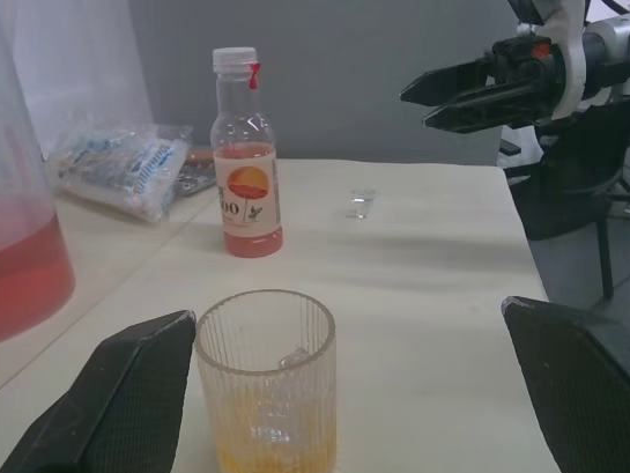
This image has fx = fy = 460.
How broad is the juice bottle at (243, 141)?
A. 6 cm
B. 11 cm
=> A. 6 cm
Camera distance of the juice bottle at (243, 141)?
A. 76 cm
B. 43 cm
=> B. 43 cm
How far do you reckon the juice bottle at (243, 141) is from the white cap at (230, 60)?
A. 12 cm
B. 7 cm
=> B. 7 cm
